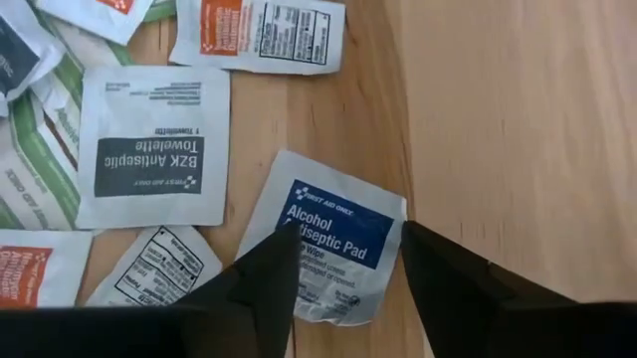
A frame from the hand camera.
Prompt: Looking at the blue label located at (343, 228), how wide is it? Reply in plain English.
Response: The true width of the blue label located at (343, 228) is 0.018 metres.

Prompt: Okay, and how long is the blue label located at (343, 228)? Reply in plain English.
Response: The estimate for the length of the blue label located at (343, 228) is 0.037 metres.

